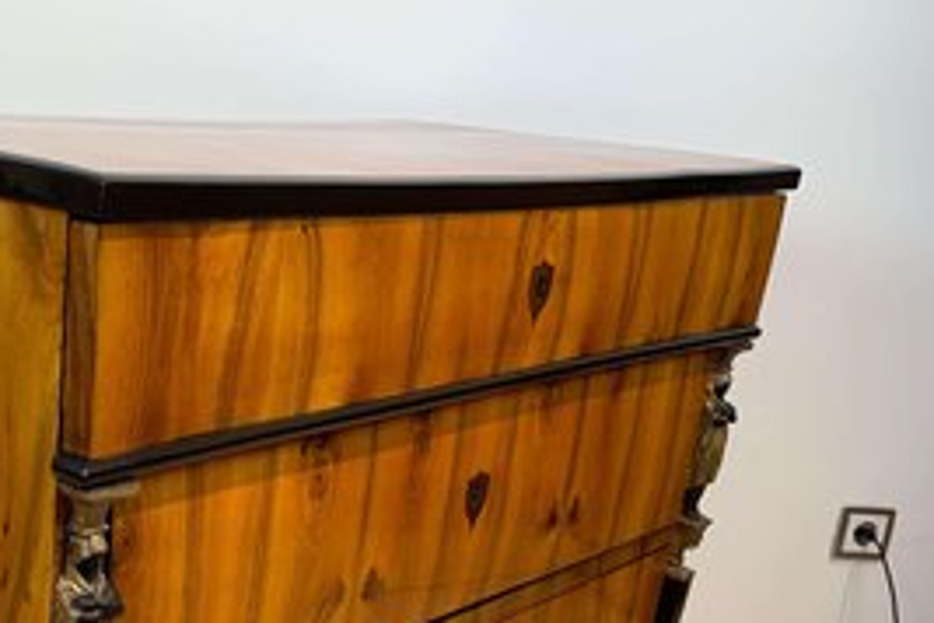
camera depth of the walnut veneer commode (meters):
2.1
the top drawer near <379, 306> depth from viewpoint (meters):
2.2
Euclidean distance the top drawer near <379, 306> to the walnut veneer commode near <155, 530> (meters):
0.3
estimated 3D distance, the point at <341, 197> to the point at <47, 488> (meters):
0.4
